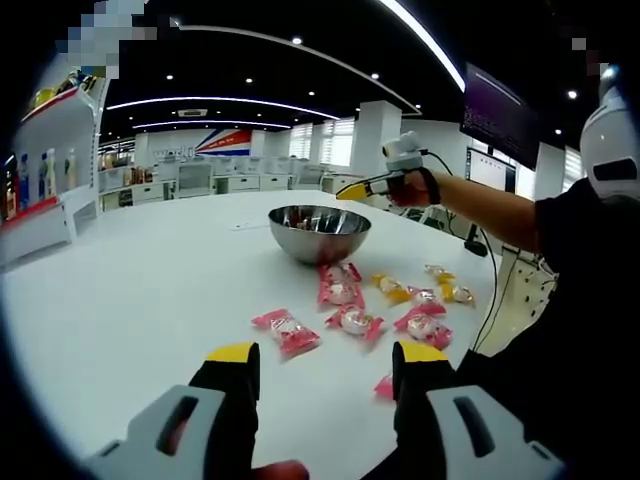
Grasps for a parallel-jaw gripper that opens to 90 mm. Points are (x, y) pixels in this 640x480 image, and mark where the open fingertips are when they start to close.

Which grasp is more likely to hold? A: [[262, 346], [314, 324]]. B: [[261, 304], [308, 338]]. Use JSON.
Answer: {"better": "A", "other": "finger_hits_object"}

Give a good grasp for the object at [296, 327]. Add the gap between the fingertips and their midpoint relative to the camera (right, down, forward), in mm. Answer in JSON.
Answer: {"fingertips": [[260, 346], [309, 322]], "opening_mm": 73, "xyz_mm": [-48, 107, 231]}

